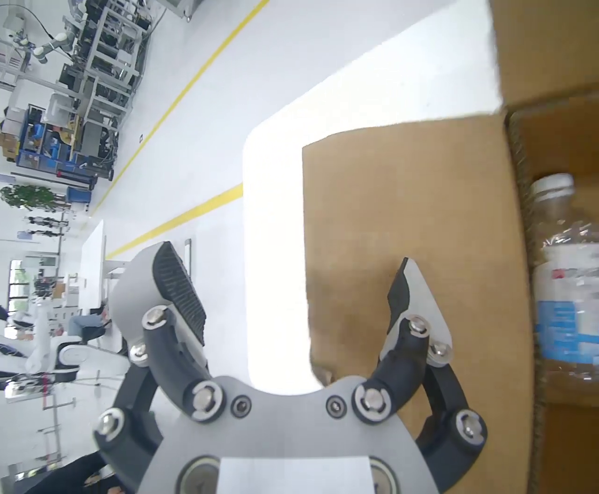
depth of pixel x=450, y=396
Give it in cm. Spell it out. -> Seven centimetres.
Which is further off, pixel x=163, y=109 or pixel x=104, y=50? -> Pixel x=104, y=50.
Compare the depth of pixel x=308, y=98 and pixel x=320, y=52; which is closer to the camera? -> Pixel x=308, y=98.
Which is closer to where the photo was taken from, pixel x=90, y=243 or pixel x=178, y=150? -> Pixel x=90, y=243.
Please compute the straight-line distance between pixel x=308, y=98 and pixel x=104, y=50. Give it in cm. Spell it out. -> Five hundred five centimetres.
